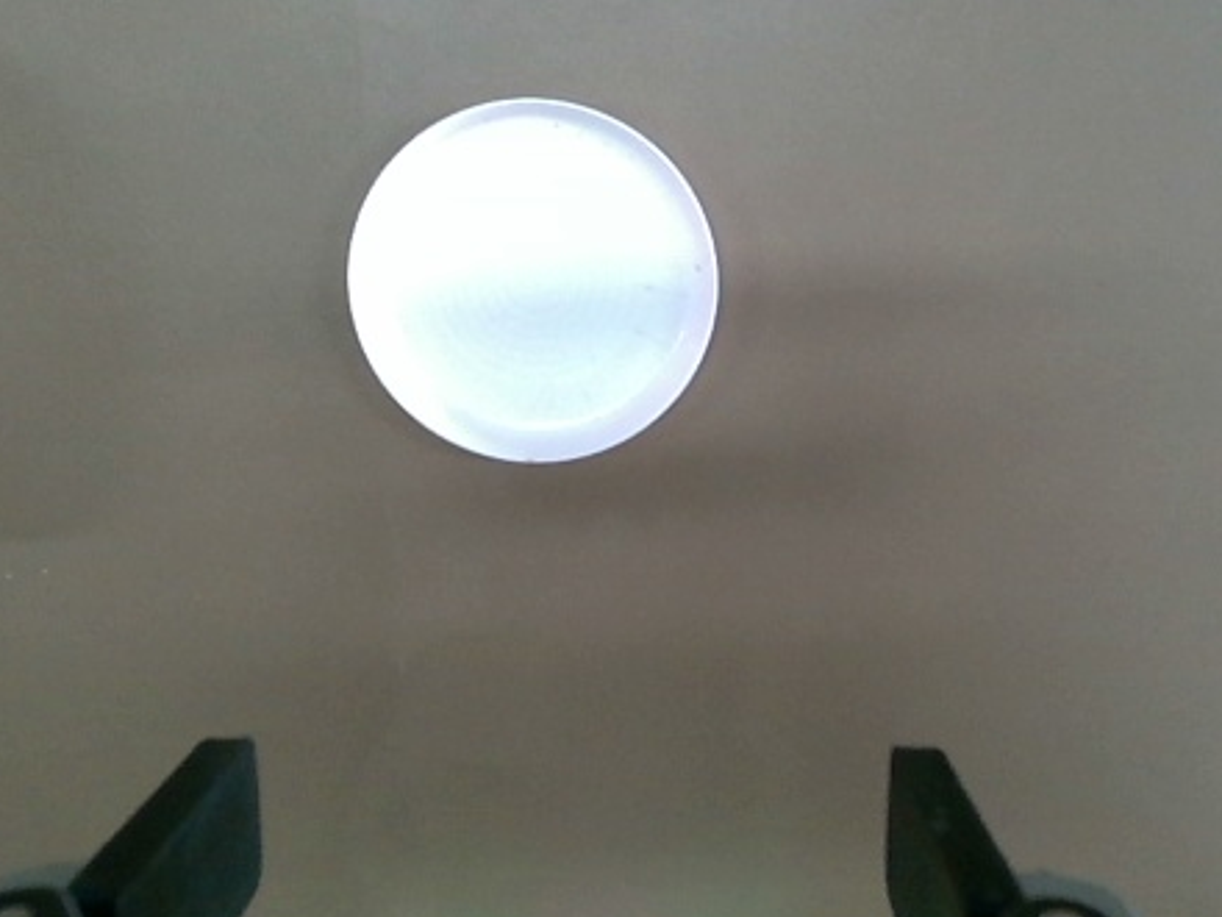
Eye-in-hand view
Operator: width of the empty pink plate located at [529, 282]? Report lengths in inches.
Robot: around 7.3 in
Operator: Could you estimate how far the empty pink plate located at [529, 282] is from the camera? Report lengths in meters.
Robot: around 0.554 m
